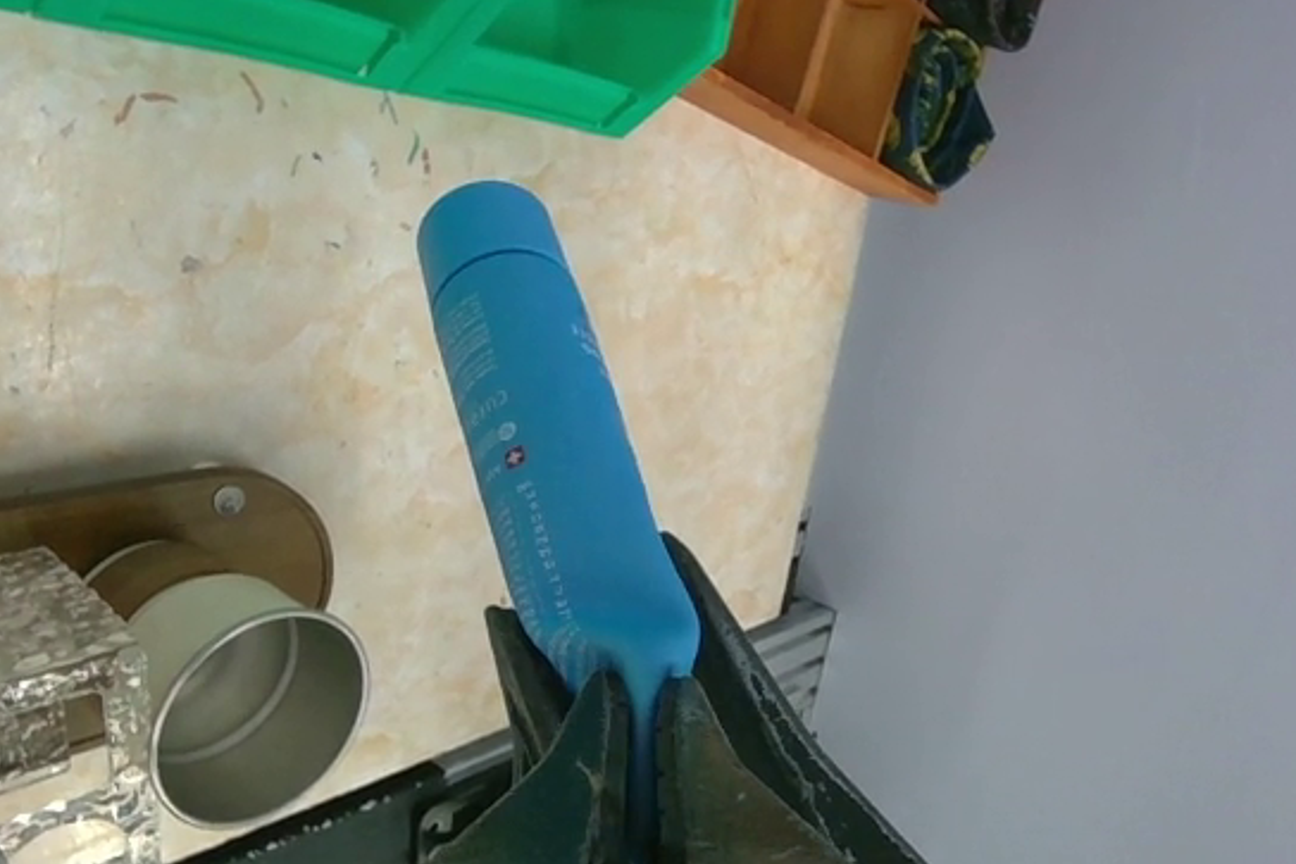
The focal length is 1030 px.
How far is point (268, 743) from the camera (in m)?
0.371
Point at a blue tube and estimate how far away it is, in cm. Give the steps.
Position in the image: (599, 593)
Endpoints: (497, 547), (643, 494)
Span in pixels = sqrt((643 - 497)**2 + (547 - 494)**2) = 155 px
Physical span ~ 2.5 cm
Distance from the camera = focal length * physical span / span in pixels = 1030 * 2.5 / 155 = 16.6 cm
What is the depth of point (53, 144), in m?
0.324
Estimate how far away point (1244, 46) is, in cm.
56.7
